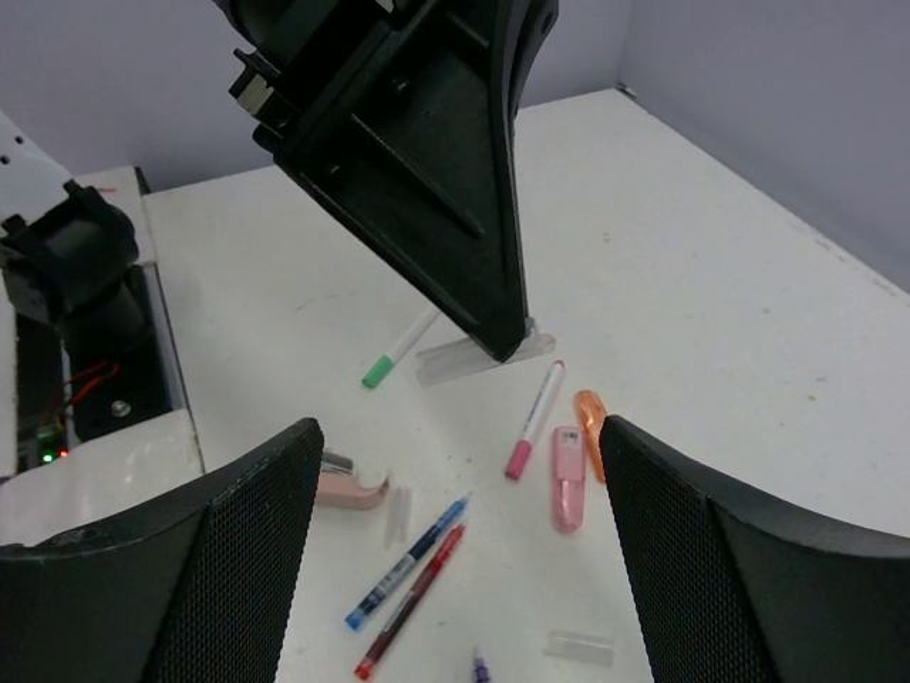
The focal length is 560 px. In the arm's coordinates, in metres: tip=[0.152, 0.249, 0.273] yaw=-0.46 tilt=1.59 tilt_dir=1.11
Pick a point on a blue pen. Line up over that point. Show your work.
Blue pen: pixel (395, 575)
Going straight down, the gripper lands at: (465, 654)
Gap right in the picture ~ -0.046 m
Gap up in the picture ~ 0.046 m
Picture right, in the arm's axes = (cos(yaw), sin(yaw)) = (cos(-0.46), sin(-0.46)) = (0.896, -0.444)
Picture up, in the arm's axes = (-sin(yaw), cos(yaw)) = (0.444, 0.896)
Move = gap right * picture right + gap up * picture up = -0.046 * (0.896, -0.444) + 0.046 * (0.444, 0.896) = (-0.021, 0.062) m
New position = tip + move = (0.152, 0.249) + (-0.021, 0.062) = (0.131, 0.311) m
Length of the move = sqrt((-0.021)**2 + 0.062**2) = 0.065 m
Lined up before the move (within 0.02 m)? 0.065 >= 0.02, so no
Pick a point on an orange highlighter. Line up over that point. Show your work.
Orange highlighter: pixel (589, 406)
Going straight down, the gripper lands at: (465, 654)
Gap right in the picture ~ 0.103 m
Gap up in the picture ~ 0.185 m
Picture right, in the arm's axes = (cos(yaw), sin(yaw)) = (cos(-0.46), sin(-0.46)) = (0.896, -0.444)
Picture up, in the arm's axes = (-sin(yaw), cos(yaw)) = (0.444, 0.896)
Move = gap right * picture right + gap up * picture up = 0.103 * (0.896, -0.444) + 0.185 * (0.444, 0.896) = (0.174, 0.120) m
New position = tip + move = (0.152, 0.249) + (0.174, 0.120) = (0.326, 0.369) m
Length of the move = sqrt(0.174**2 + 0.120**2) = 0.211 m
Lined up before the move (within 0.02 m)? 0.211 >= 0.02, so no
